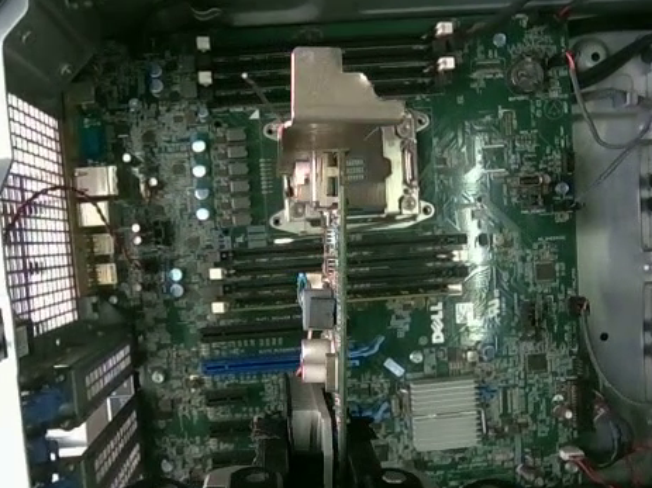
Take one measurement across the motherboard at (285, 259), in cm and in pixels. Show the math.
Physical span ≈ 30.3 cm
Edge pixels: (88, 267), (575, 248)
Span in the image = √((575 − 88)² + (267 − 248)²) = 487 px
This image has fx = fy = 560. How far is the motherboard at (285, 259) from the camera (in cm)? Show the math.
Depth = focal length × physical span / span in the image = 560 × 30.3 / 487 = 34.8 cm
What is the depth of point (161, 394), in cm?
35.3
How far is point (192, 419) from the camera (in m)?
0.35
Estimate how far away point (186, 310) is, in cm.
34.9
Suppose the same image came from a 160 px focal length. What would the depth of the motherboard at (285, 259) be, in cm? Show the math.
Depth = focal length × physical span / span in the image = 160 × 30.3 / 487 = 10.0 cm
